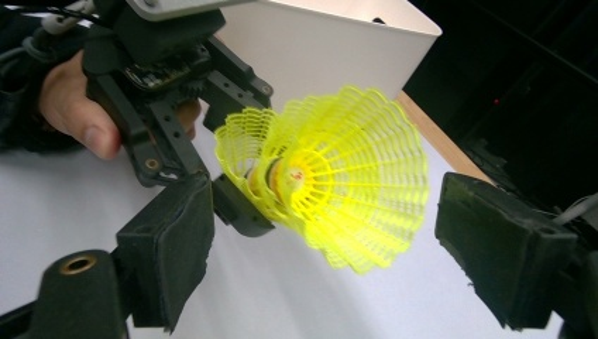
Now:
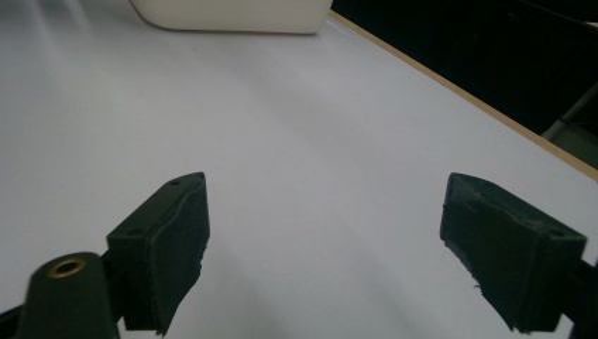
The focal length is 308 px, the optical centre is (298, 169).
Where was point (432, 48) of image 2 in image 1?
[479, 93]
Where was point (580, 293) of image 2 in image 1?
on the gripper
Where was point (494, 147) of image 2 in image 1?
hidden
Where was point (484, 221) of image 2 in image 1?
on the gripper
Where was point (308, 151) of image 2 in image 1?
[346, 322]
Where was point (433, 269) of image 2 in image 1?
out of view
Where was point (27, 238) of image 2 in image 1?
out of view
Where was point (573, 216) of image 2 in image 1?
out of view
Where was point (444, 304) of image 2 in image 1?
out of view
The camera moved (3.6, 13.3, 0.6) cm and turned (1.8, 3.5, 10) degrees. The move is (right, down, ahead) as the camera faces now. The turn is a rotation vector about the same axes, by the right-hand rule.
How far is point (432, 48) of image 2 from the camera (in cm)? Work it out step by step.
Match in image 1: (479, 93)
Lens distortion: small
Without the rotation = (479, 93) rotated by (-1.8, -3.5, -10) degrees = (439, 78)
Shift in y = 78 - 48 = 30 px
Pixels from centre = 78 - 169 = -91 px
Depth = (focal length * move down - pixels from centre * move ahead) / shift = (308 * 13.3 - (-91) * 0.6) / 30 = (4096.4 - (-54.6)) / 30 = 4151 / 30 = 138.4 cm
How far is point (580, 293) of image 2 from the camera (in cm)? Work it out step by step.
Match in image 1: it moves with the camera, so can't triangulate
Depth ~ 6.2 cm
